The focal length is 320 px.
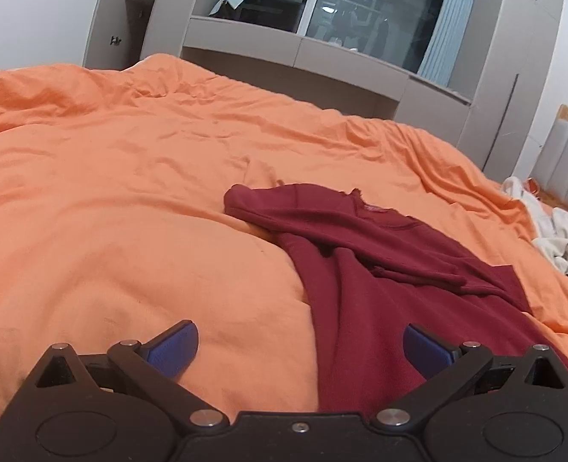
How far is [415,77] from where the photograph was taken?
1.663 metres

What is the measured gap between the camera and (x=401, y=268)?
35.7 centimetres

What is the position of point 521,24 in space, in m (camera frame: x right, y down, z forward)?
(1.572, -1.451, 1.367)

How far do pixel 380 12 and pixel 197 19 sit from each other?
159.0 cm

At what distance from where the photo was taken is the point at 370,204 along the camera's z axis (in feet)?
2.021

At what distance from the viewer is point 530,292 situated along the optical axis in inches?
18.56

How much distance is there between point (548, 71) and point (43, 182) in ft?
8.824

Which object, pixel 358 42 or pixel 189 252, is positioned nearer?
pixel 189 252

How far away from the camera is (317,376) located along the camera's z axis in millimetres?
159

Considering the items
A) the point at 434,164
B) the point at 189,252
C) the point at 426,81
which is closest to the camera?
the point at 189,252

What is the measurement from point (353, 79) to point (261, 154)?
51.03 inches

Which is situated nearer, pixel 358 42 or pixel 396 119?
pixel 396 119

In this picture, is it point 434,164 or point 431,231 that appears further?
point 434,164

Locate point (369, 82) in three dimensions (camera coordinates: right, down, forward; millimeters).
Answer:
(494, -885, 1699)

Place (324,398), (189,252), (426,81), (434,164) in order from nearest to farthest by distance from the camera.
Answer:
(324,398) → (189,252) → (434,164) → (426,81)

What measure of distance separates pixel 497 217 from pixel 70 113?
3.998 feet

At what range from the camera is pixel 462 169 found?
918 mm

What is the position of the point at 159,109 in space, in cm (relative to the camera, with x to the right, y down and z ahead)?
(-37.2, -36.2, 85.3)

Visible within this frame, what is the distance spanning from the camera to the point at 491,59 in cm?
152.9

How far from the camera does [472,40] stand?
1.711 metres

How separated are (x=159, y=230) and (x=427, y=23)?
2949 millimetres

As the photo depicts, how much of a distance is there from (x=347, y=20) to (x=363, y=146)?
1.987m

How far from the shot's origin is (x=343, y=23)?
224.3 cm
